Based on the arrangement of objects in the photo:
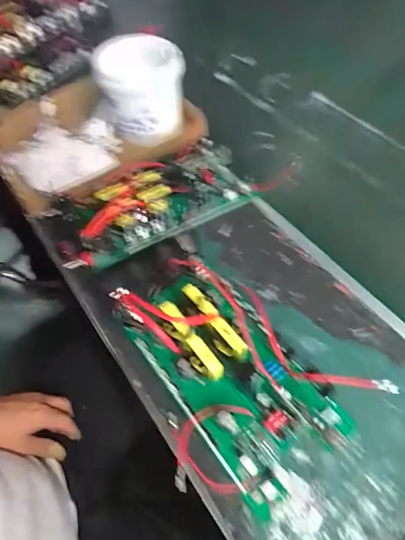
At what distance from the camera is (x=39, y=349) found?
122.7 centimetres

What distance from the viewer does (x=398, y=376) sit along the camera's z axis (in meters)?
0.381

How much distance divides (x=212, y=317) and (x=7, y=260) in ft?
3.683

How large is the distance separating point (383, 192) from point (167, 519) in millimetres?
579

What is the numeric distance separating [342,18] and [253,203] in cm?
104.6

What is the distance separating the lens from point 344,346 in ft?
1.328

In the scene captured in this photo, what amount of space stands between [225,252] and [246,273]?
1.76 inches

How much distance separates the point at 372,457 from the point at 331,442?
0.043 meters

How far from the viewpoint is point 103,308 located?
447mm

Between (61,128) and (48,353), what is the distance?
2.767 feet

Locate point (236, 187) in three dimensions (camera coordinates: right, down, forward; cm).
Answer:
(5.0, -12.2, 53.1)

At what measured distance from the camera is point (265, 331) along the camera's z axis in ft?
1.339

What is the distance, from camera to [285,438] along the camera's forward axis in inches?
14.04

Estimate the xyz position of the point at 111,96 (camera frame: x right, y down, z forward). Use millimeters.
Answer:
(-134, -255, 533)

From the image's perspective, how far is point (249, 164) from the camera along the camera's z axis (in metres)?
0.655

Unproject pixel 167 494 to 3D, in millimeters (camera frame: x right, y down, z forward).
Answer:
(-51, 327, 527)

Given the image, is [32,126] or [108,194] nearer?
[108,194]

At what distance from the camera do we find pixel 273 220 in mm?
504

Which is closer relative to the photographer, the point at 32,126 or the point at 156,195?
the point at 156,195

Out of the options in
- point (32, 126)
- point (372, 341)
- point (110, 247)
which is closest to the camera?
point (372, 341)

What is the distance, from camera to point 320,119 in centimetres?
63.6

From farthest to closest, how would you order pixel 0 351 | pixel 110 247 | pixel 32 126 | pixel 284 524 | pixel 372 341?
pixel 0 351
pixel 32 126
pixel 110 247
pixel 372 341
pixel 284 524

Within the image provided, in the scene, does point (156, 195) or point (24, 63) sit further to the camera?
point (24, 63)
